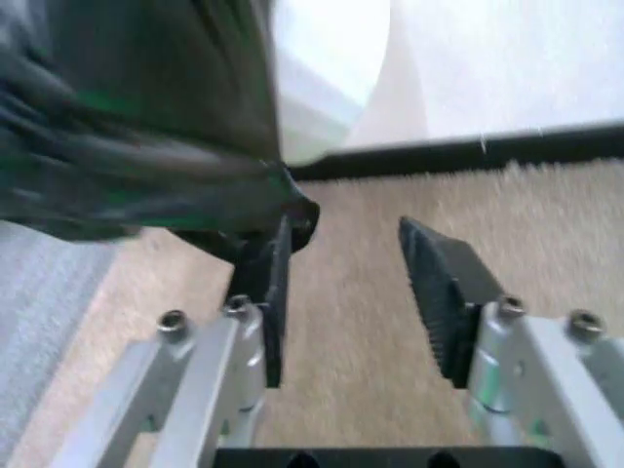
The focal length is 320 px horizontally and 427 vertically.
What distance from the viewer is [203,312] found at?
0.589 meters

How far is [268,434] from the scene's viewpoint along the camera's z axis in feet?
1.445

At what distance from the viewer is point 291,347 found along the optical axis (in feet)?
1.640

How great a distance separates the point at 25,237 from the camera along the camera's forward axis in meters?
0.884

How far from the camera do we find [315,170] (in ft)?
2.081

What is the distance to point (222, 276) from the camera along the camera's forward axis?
0.617 meters

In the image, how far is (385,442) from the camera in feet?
1.296
